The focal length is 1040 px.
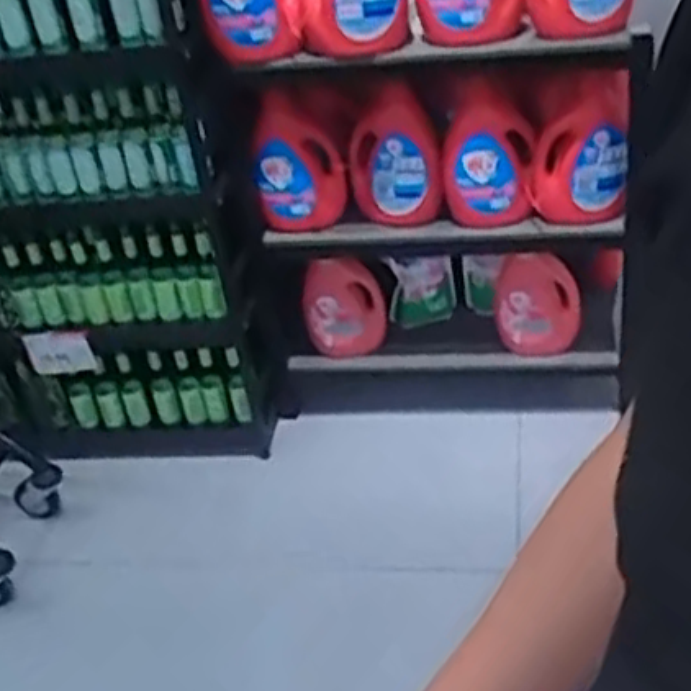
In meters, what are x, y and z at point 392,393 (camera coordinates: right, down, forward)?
(0.111, 0.115, 2.464)

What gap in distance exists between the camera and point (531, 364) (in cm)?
239.4

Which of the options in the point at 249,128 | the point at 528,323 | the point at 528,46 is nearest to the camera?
the point at 528,46

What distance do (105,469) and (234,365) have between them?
407 mm

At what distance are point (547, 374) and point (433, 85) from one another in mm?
732

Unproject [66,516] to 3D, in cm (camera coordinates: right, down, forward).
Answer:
(-64.0, 39.2, 240.2)

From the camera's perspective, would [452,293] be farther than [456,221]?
Yes

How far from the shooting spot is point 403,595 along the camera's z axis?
2.399 metres

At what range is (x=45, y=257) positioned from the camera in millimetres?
2298

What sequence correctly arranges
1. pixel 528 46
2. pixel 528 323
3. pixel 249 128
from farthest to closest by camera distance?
pixel 528 323
pixel 249 128
pixel 528 46

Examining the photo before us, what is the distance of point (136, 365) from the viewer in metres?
2.415

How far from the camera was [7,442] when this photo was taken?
2.757m

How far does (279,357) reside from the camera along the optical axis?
2479mm

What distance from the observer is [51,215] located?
7.009 feet

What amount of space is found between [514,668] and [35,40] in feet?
5.050

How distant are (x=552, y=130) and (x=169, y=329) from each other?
0.909m

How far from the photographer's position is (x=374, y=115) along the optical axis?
81.86 inches

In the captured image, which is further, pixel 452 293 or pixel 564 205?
pixel 452 293

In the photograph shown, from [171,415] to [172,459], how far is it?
0.121 m

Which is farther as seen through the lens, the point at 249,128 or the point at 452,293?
the point at 452,293

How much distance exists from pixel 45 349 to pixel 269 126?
0.715 meters

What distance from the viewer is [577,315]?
2359mm

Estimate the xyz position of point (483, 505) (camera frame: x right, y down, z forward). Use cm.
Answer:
(33.0, 38.0, 246.0)
